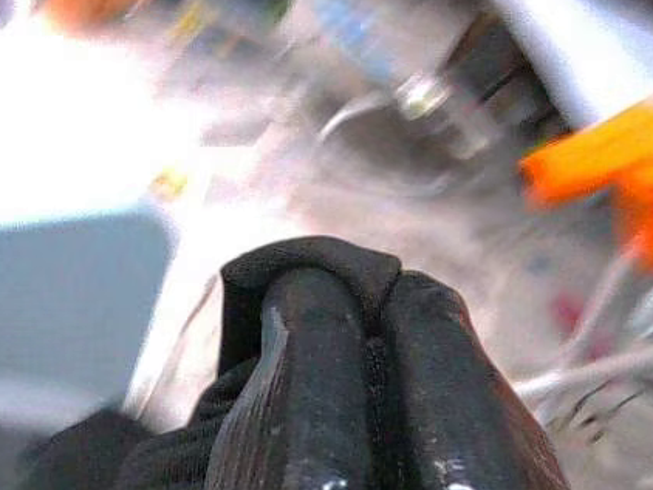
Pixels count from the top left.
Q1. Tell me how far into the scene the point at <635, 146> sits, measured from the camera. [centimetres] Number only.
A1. 37.9

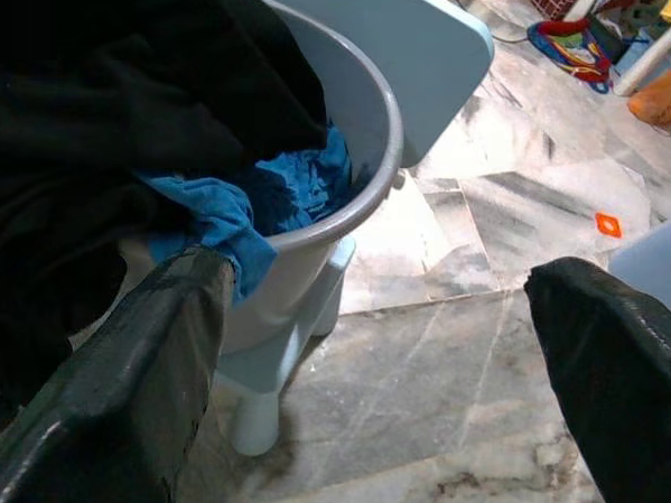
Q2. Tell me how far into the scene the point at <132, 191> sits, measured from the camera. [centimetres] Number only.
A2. 26.2

